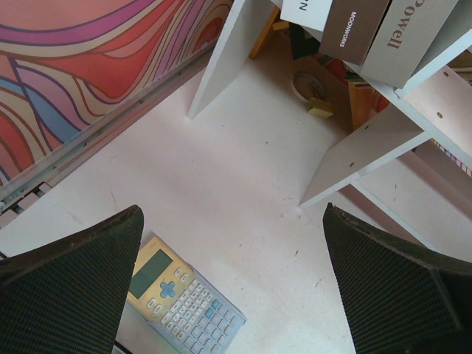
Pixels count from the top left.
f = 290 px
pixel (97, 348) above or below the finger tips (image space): below
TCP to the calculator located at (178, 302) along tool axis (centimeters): 2.4
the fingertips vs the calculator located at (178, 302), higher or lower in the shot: higher
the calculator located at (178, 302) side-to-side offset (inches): left 2.7
